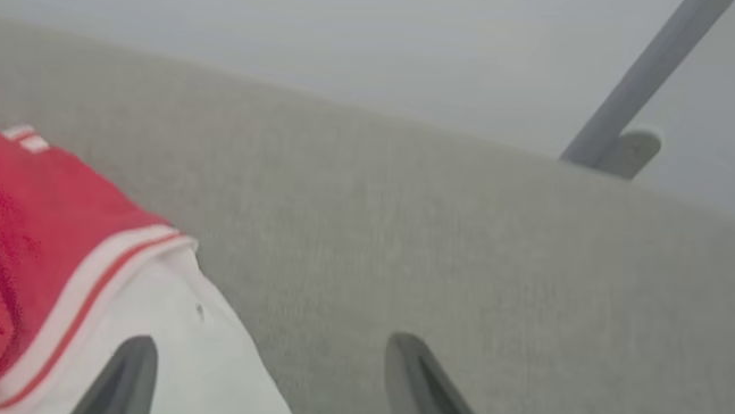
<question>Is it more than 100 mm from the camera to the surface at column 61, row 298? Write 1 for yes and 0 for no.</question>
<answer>1</answer>
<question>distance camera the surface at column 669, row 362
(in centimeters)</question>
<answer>In camera coordinates, the surface at column 669, row 362 has a depth of 32.1 cm.</answer>
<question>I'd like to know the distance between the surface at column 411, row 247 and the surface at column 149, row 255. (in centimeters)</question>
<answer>The segment joining the surface at column 411, row 247 and the surface at column 149, row 255 has a length of 14.8 cm.</answer>
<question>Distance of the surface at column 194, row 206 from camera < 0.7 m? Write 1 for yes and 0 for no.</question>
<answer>1</answer>
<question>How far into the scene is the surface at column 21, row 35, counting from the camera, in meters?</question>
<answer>The distance from the camera to the surface at column 21, row 35 is 0.340 m.</answer>
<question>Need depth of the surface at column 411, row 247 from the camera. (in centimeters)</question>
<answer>Seen from the camera, the surface at column 411, row 247 lies at a depth of 31.5 cm.</answer>
